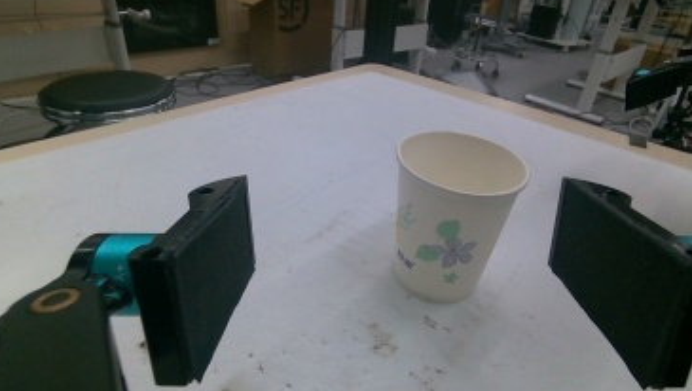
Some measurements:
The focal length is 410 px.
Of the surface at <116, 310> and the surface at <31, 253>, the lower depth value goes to the surface at <116, 310>.
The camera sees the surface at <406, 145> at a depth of 22.7cm.
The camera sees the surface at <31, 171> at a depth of 33.2cm.
